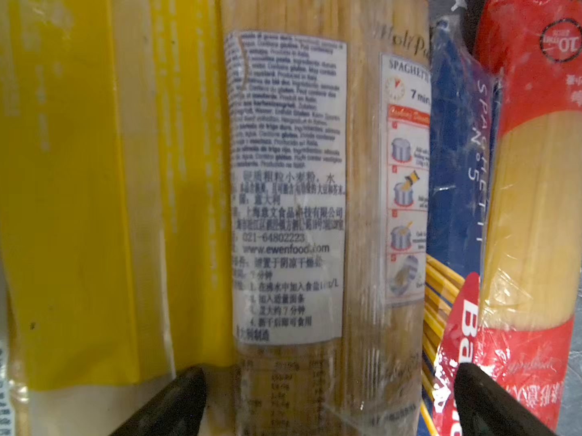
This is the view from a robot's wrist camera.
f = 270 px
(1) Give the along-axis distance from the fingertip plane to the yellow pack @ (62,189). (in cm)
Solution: Roughly 1.9 centimeters.
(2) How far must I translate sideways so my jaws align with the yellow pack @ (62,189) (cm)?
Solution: Left 8.1 centimeters.
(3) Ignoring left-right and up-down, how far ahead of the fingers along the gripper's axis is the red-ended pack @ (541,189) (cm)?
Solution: Roughly 7.8 centimeters.
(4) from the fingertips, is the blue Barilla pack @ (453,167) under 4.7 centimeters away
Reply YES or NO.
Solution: NO.
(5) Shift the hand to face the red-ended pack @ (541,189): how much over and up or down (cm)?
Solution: Right 11.5 centimeters, up 4.0 centimeters.
